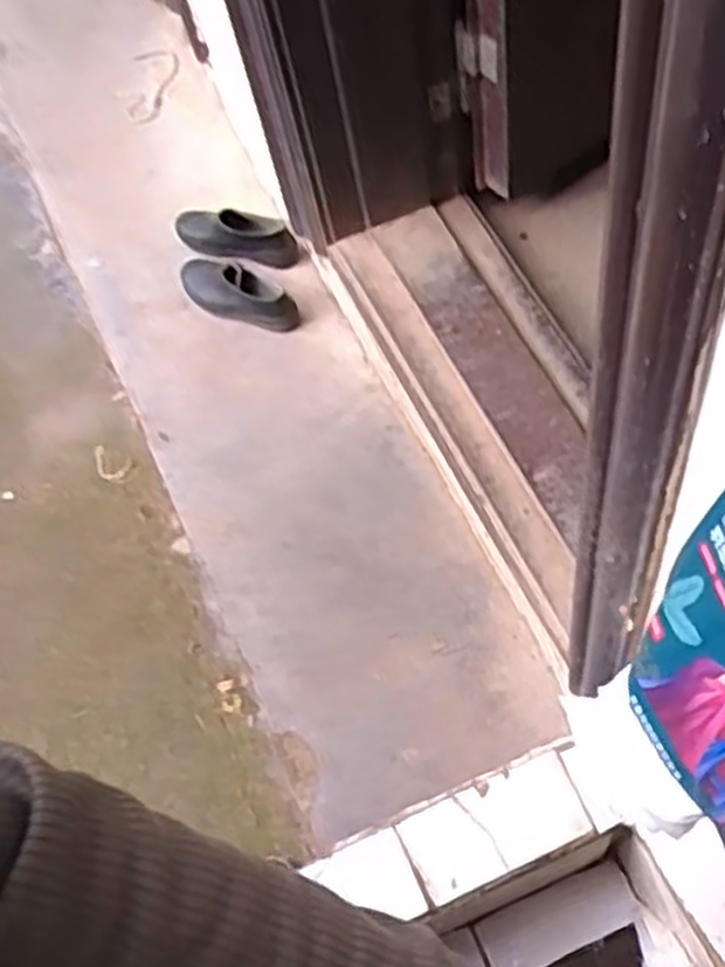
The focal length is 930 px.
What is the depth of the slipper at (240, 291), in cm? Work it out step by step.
Edge pixels: (180, 278), (298, 307)
Actual span across the line of sight ≈ 22.5 cm
Span in pixels = sqrt((298 - 180)^2 + (307 - 278)^2) = 122 px
Depth = focal length * actual span / span in pixels = 930 * 22.5 / 122 = 171.5 cm
